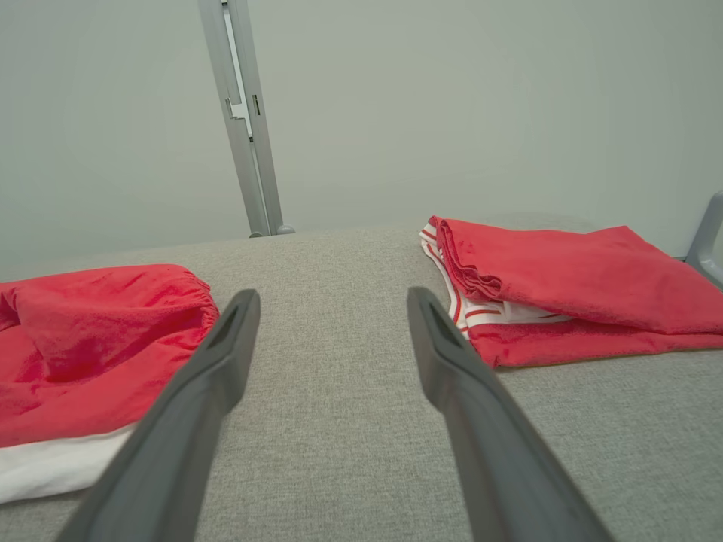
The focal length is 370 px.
Prompt: Compute the depth of the garment at x=50, y=354 in camera coordinates.
[A] 3.8 in [B] 5.8 in [C] 9.0 in [D] 13.9 in
Response: C

Prompt: How far back from the lens is the spot at pixel x=604, y=124?
[A] 26.7 in [B] 49.7 in
Response: A

Prompt: Estimate the distance between the camera and the spot at pixel x=454, y=39.
[A] 31.8 in [B] 22.7 in [C] 44.7 in
Response: B

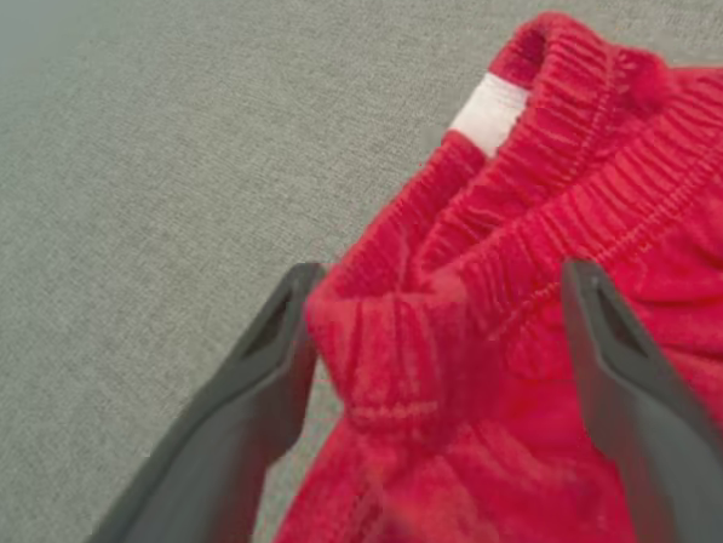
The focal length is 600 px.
Prompt: Compute the depth of the spot at pixel x=10, y=492 in camera coordinates.
[A] 3.9 in [B] 7.7 in [C] 2.0 in
Response: B

Prompt: How far back from the lens is the bunched elastic waistband at x=494, y=246?
[A] 4.7 in [B] 1.1 in [C] 2.3 in [D] 9.5 in
Response: A

Prompt: Estimate the distance between the camera and the spot at pixel x=682, y=221.
[A] 12.2 in [B] 20.3 in [C] 7.4 in [D] 4.4 in
Response: D

